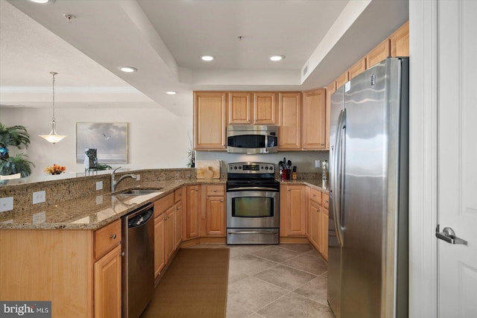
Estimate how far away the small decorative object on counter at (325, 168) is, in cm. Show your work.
Opposite edges: (325, 160), (325, 179)
Real size ≈ 31.6 cm
Size in the image = 179 - 160 = 19 px
Focal length ≈ 290 px
Depth = focal length × real size / size in the image = 290 × 31.6 / 19 = 482.3 cm
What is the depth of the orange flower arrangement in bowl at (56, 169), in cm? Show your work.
Opposite edges: (45, 169), (65, 169)
Real size ≈ 30.1 cm
Size in the image = 65 - 45 = 20 px
Depth = focal length × real size / size in the image = 290 × 30.1 / 20 = 436.4 cm
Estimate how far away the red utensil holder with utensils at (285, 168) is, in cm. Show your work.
Opposite edges: (285, 157), (282, 180)
Real size ≈ 37.5 cm
Size in the image = √((285 - 282)² + (180 - 157)²) = 23 px
Depth = focal length × real size / size in the image = 290 × 37.5 / 23 = 472.8 cm
